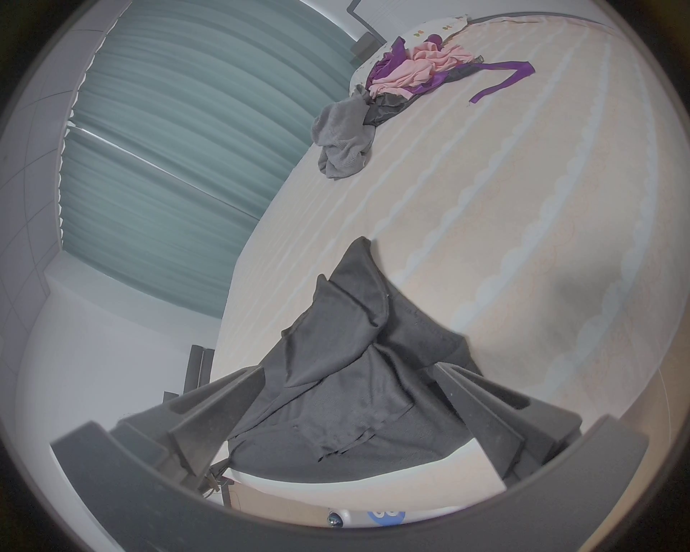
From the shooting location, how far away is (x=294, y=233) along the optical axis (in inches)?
19.39

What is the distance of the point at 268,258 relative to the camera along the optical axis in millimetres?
605

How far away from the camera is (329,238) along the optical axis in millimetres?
331

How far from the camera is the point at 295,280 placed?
1.221 feet

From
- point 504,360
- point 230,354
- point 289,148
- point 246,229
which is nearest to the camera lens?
point 504,360

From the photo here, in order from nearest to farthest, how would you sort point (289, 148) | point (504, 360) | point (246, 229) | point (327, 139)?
point (504, 360) → point (327, 139) → point (289, 148) → point (246, 229)

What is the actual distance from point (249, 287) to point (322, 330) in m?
0.58

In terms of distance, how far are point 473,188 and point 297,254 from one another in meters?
0.36

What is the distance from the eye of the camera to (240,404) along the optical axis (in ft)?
0.22

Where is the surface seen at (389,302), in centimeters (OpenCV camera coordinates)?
(4.5, 2.7, 18.4)

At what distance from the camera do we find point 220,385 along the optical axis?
0.06 meters

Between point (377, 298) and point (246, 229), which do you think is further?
point (246, 229)

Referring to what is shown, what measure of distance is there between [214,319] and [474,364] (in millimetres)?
3062

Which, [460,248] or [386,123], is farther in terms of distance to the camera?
[386,123]

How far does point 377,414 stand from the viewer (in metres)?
0.13

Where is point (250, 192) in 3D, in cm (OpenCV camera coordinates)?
(-81.1, -71.6, 141.4)

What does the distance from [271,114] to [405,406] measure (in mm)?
1722

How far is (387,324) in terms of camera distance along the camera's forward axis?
0.17m

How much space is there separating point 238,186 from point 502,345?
5.897 feet

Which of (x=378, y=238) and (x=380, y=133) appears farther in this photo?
(x=380, y=133)

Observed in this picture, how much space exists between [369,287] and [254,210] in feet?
5.52

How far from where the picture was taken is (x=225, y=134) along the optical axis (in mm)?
1054

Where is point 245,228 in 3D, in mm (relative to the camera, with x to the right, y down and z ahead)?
(-945, -455, 1614)
